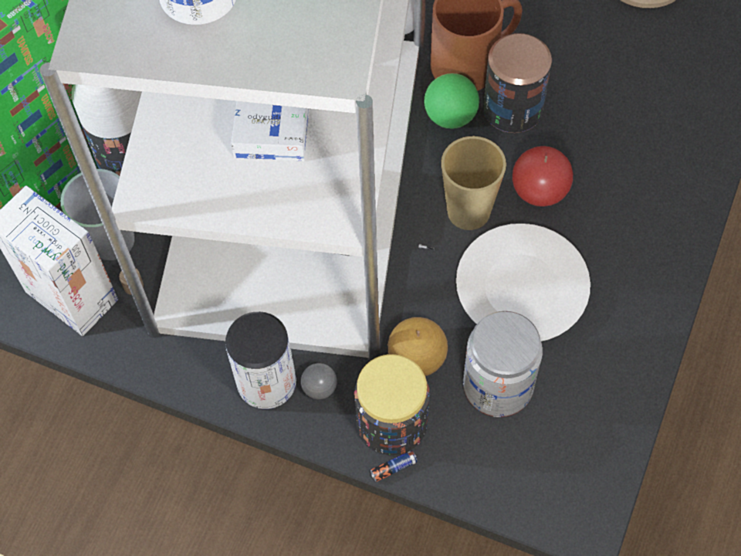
- Give the depth of the jar located at (392, 405) relative to the camera.
a: 1.3 m b: 0.6 m c: 5.5 m d: 2.7 m
- a
- Depth estimate for point (6, 498), please.
a: 2.3 m b: 4.8 m c: 3.3 m d: 1.6 m
- a
- what is distance of the can located at (516, 83) to the camera
a: 1.5 m b: 1.0 m
- a
- Which is closer to the camera if you compare the box located at (55, 260) and the ball located at (451, 100)?
a: the box b: the ball
- a
